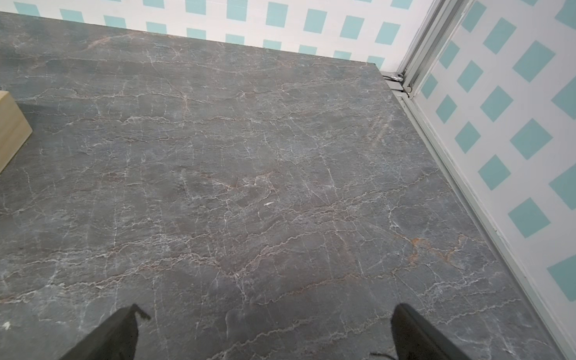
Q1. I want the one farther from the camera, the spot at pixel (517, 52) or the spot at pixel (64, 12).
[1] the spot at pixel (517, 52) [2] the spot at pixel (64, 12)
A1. 2

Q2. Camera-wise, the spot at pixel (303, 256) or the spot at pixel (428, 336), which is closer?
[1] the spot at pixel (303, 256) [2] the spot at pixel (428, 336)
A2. 2

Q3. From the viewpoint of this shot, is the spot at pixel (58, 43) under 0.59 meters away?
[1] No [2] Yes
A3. 2

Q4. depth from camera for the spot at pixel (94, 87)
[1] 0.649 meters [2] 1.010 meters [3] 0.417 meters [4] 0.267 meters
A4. 4

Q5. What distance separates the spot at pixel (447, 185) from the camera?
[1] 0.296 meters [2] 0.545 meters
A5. 1

